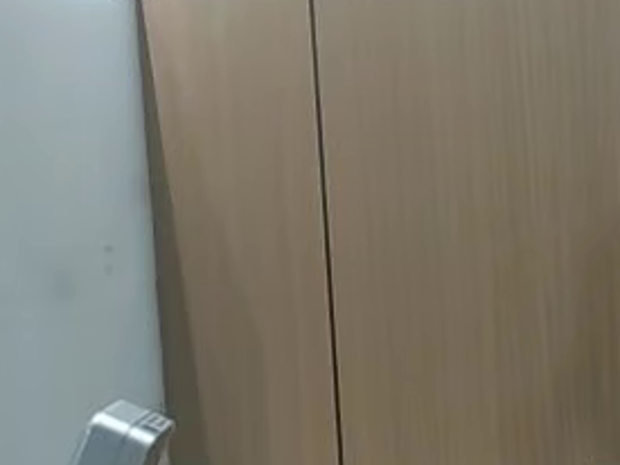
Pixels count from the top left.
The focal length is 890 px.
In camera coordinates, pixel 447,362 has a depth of 55.8 cm.
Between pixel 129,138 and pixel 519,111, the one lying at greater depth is pixel 129,138.
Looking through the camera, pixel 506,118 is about 50.5 cm away.
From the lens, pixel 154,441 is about 30.7 cm away.
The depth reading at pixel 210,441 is 86.7 cm.
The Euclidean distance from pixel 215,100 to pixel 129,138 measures 16.4 cm.
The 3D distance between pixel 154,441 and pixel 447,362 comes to 28.8 cm.
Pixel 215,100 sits 81.8 cm from the camera.
